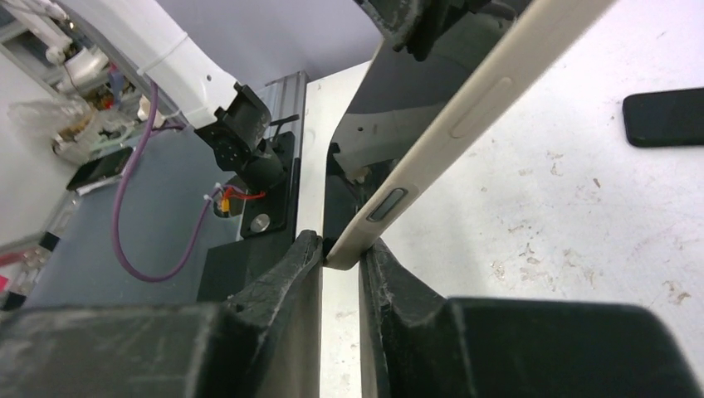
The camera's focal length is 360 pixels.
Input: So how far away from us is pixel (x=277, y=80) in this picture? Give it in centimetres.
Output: 75.2
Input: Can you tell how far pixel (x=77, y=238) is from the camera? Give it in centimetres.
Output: 66.9
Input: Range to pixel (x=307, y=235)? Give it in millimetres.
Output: 139
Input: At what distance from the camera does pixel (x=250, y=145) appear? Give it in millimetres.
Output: 452
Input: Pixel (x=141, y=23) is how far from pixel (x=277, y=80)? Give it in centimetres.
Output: 40.3
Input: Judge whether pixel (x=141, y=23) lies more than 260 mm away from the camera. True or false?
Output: True
